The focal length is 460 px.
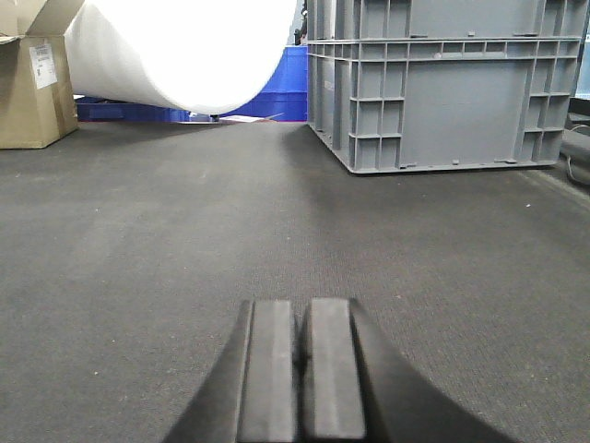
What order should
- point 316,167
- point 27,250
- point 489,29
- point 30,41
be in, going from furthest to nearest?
point 30,41
point 316,167
point 489,29
point 27,250

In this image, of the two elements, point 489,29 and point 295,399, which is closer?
point 295,399

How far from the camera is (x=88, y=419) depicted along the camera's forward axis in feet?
0.995

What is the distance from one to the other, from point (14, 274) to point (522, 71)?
2.672ft

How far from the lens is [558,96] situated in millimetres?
815

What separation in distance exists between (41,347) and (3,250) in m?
0.232

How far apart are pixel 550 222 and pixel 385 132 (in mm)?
303

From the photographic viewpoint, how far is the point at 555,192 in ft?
2.401

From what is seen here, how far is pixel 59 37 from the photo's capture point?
3.796 feet

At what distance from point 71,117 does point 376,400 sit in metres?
1.325

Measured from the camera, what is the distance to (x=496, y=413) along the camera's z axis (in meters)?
0.305

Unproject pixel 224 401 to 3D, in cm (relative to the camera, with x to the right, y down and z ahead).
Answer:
(-1.2, 3.2, 7.5)

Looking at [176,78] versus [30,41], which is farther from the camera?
[176,78]

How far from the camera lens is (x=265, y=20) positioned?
4.272 feet

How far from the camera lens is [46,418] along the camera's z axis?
304 millimetres

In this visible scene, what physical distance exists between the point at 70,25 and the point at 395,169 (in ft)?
3.081

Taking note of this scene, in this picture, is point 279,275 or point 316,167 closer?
point 279,275

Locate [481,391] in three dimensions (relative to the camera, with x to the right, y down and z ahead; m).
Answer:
(0.131, 0.131, 0.323)

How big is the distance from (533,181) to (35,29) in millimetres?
1057

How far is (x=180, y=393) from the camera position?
32.5cm

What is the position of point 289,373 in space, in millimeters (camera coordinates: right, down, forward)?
(-1, 30, 81)

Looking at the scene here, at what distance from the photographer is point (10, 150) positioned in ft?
3.381

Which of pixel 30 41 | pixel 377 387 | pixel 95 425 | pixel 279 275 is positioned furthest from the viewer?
pixel 30 41
